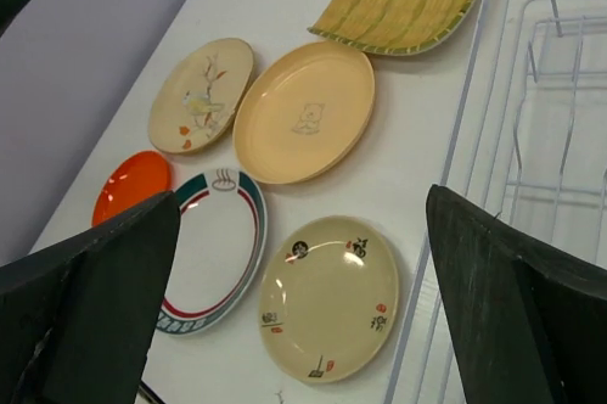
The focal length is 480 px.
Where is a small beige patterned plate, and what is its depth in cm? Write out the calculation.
Pixel: (330, 289)
Opposite edges: (328, 217), (328, 381)
Apparent span = 381 − 217 = 164 px
Real span ≈ 15.0 cm
Depth = focal length × real span ÷ apparent span = 480 × 15.0 ÷ 164 = 43.9 cm
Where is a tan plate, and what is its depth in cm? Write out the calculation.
Pixel: (194, 106)
Opposite edges: (172, 153), (228, 39)
Apparent span = √((228 − 172)² + (153 − 39)²) = 127 px
Real span ≈ 19.4 cm
Depth = focal length × real span ÷ apparent span = 480 × 19.4 ÷ 127 = 73.3 cm
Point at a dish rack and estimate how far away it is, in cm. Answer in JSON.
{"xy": [578, 141], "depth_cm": 40.5}
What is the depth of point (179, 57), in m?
0.834
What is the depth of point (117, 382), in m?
0.102
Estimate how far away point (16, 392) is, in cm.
7.0
